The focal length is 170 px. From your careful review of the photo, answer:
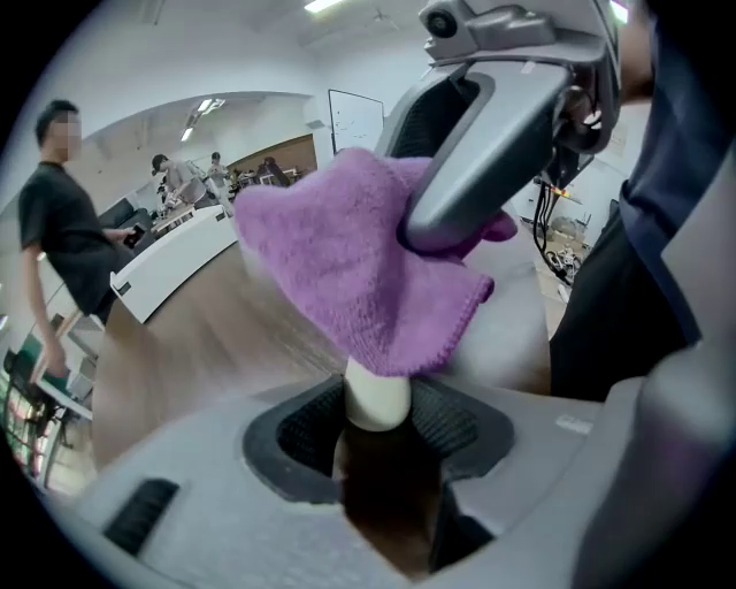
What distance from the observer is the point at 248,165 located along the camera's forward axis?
4.03 metres

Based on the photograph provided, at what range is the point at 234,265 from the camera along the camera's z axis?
0.779ft

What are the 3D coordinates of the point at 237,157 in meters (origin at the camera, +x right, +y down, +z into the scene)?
(-4.326, -4.248, 3.810)

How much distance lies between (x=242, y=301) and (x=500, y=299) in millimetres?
287

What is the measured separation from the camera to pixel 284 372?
0.12m

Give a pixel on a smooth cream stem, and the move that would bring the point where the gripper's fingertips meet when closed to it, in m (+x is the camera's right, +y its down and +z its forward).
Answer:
(376, 398), offset (-0.007, -0.009, -0.045)

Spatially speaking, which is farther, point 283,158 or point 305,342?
point 283,158

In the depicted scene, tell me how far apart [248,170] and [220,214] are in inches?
257.51

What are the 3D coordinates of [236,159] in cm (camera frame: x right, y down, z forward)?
(-442.2, -423.3, 387.9)

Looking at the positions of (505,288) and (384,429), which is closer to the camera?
(384,429)

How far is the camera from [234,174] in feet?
14.75

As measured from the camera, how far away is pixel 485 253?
223 millimetres

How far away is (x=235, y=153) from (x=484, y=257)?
7.15m

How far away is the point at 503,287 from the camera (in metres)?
0.17

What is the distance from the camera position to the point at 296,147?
10.596 feet

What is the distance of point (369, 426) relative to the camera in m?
0.06

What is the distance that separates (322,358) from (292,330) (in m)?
0.04

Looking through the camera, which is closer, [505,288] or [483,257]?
[505,288]
